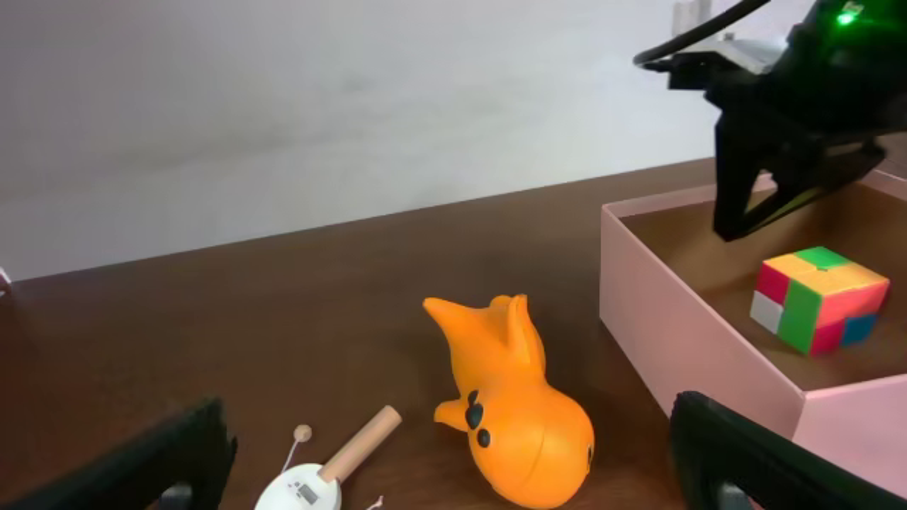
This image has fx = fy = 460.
Before approaching the orange toy, the arm must first move 0.034 metres right and 0.099 metres down.
The straight-line distance between the gripper tips and the coloured puzzle cube is 0.299 metres.
Projected onto the approach axis, the distance from the fingertips to the orange toy comes to 0.094 metres.
